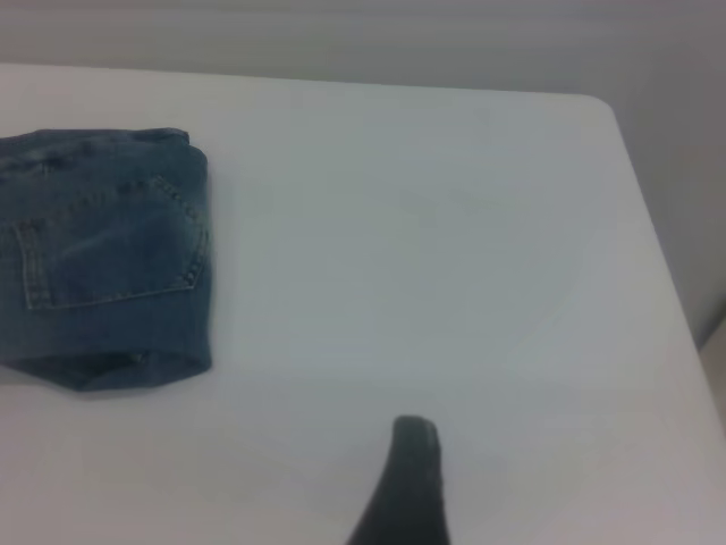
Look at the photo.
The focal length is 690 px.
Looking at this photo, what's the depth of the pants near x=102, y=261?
about 48.3 cm
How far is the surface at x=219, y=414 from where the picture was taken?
about 44.7 cm
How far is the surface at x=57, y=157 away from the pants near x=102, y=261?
about 12.2 cm
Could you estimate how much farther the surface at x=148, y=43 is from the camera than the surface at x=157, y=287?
about 27.3 cm
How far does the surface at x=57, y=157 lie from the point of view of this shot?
about 54.9 cm
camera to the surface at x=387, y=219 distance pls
about 58.4 cm
